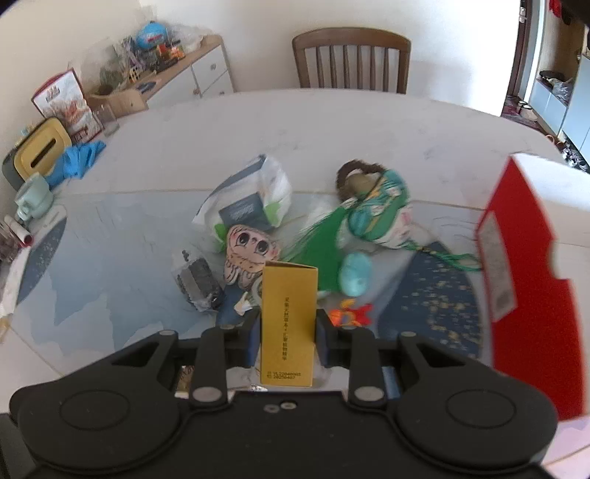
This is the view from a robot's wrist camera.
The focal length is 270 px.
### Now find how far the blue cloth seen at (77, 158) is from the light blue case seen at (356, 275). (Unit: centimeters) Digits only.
62.7

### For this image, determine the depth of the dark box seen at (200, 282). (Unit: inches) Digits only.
9.0

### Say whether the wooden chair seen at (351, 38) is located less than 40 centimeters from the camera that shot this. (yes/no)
No.

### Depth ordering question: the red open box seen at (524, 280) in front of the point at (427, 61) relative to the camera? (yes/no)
Yes.

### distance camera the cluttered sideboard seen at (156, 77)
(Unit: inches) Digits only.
27.7

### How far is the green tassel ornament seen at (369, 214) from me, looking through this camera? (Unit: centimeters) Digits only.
22.3

